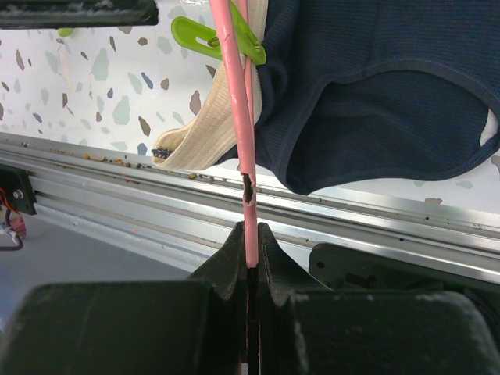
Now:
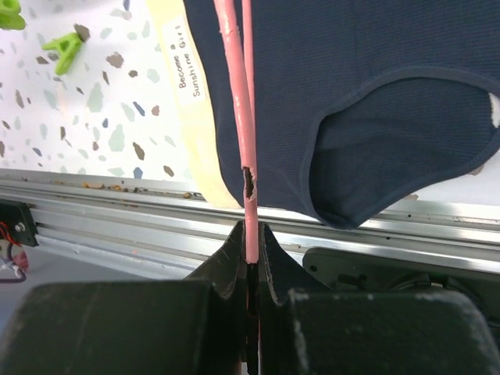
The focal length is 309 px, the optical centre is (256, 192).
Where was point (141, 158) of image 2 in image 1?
[147, 133]
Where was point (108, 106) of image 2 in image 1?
[114, 75]
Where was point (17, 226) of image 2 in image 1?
[15, 193]
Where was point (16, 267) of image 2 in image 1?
[14, 233]
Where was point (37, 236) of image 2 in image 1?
[35, 204]
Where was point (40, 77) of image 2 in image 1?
[42, 37]
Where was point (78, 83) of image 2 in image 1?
[83, 48]
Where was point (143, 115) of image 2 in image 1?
[151, 87]
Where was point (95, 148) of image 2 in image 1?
[98, 119]
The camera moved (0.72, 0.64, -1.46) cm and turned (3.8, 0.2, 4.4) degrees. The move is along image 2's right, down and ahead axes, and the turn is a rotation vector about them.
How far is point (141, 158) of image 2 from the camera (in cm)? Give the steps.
Same point in image 1: (147, 133)
Lens distortion: small
Without the rotation = (147, 133) rotated by (-3.8, -0.2, -4.4) degrees = (143, 162)
Shift in y = 162 - 158 = 4 px, too small to triangulate
Estimated depth: about 31.2 cm
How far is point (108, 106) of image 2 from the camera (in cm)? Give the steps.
Same point in image 1: (114, 75)
Lens distortion: small
Without the rotation = (114, 75) rotated by (-3.8, -0.2, -4.4) degrees = (108, 109)
Shift in y = 109 - 106 = 3 px, too small to triangulate
Estimated depth: about 30.6 cm
